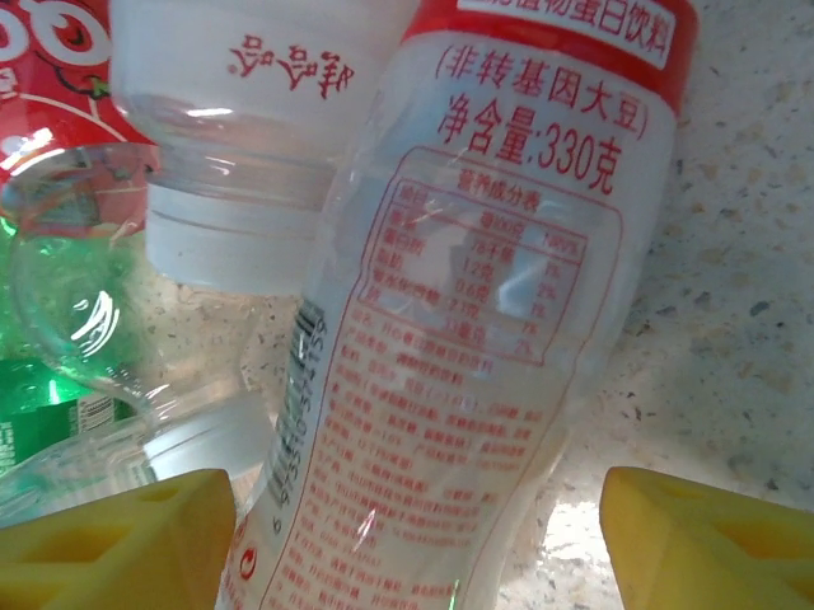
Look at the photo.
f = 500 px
Question: To slide the green bottle at (46,407) toward the white bottle at (490,212), which way do I push it, left or right, from the camera's view?
Answer: Right.

Question: Fill the blank with right or left so the sentence is correct for the camera view: 'The gripper is not to the ___ of the green bottle at (46,407).'
Answer: Left.

